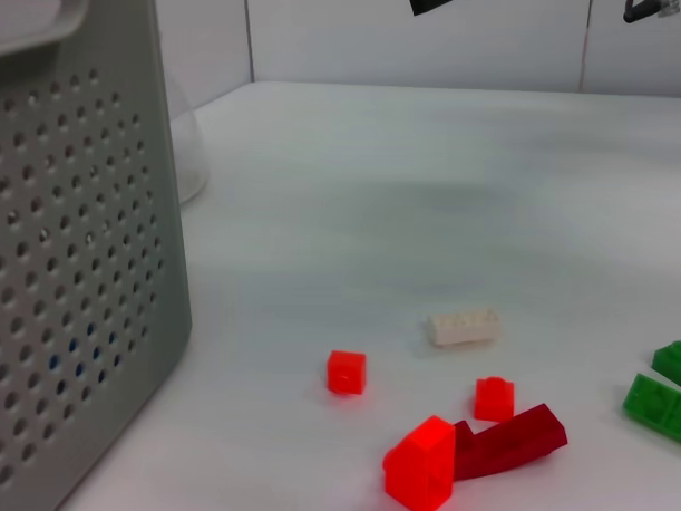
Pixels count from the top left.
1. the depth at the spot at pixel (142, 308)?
about 27.3 centimeters
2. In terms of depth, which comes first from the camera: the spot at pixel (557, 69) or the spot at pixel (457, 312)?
the spot at pixel (457, 312)
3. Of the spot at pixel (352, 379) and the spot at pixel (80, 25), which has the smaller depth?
the spot at pixel (80, 25)
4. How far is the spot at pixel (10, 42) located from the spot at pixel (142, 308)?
about 11.9 centimeters
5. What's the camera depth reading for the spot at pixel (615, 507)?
about 24.0 centimeters
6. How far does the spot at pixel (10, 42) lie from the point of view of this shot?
about 18.4 centimeters
